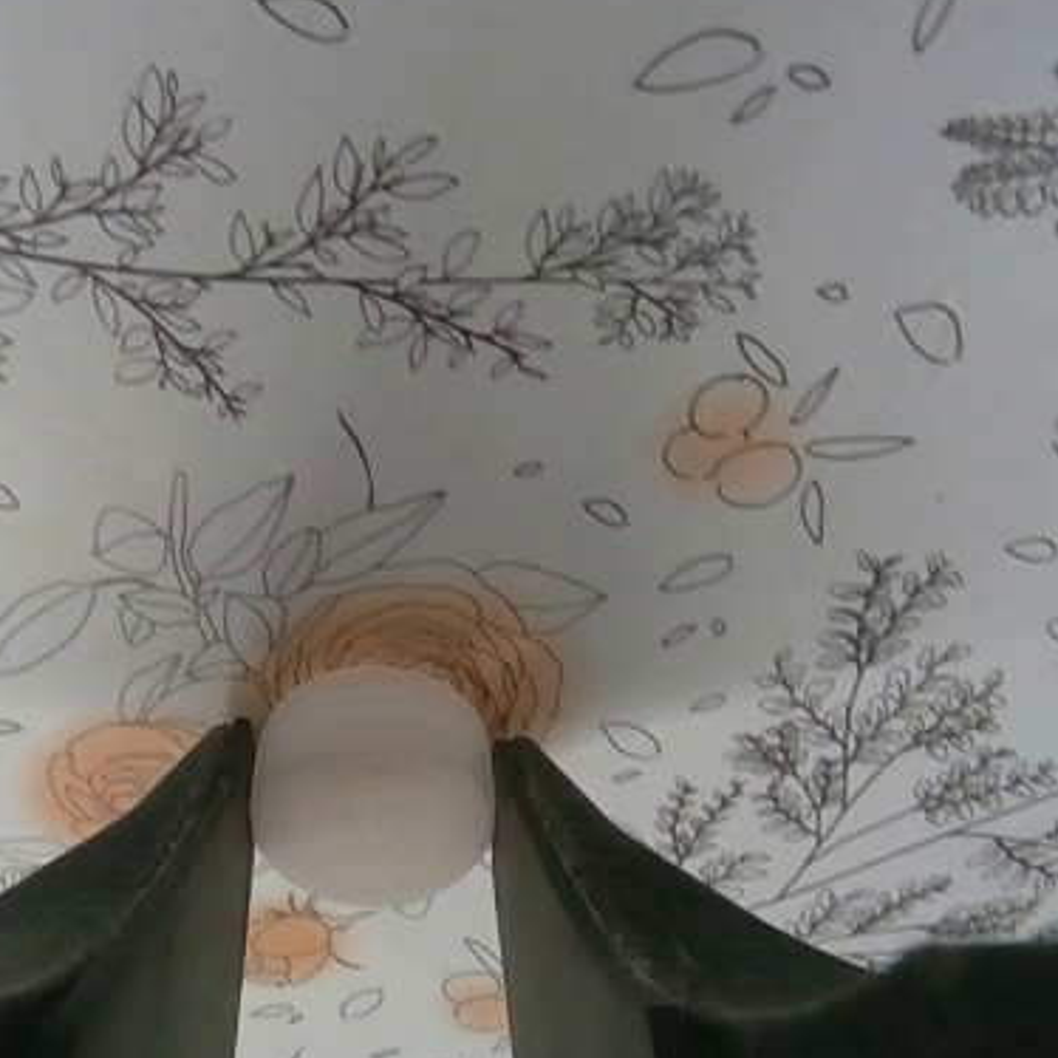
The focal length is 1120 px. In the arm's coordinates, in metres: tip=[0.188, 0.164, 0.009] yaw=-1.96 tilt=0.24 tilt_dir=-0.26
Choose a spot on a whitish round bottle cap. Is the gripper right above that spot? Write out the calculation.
Whitish round bottle cap: pixel (371, 793)
Spot straight below the gripper: (374, 755)
Error right in the image ≈ 0.001 m
Error up in the image ≈ 0.006 m (measured in the arm's xy plane; from this camera angle, the point appears below the landing spot)
Image right, in the arm's axes = (cos(yaw), sin(yaw)) = (cos(-1.96), sin(-1.96)) = (-0.379, -0.925)
Image up, in the arm's axes = (-sin(yaw), cos(yaw)) = (0.925, -0.379)
Move = error right · image right + error up · image up = 0.001 · (-0.379, -0.925) + 0.006 · (0.925, -0.379) = (0.005, -0.003) m
Goal = tip + move = (0.188, 0.164) + (0.005, -0.003) = (0.193, 0.161) m
Length of the move = √(0.005² + (-0.003)²) = 0.006 m
Lined up (within 0.02 m)? 0.006 < 0.02, so yes
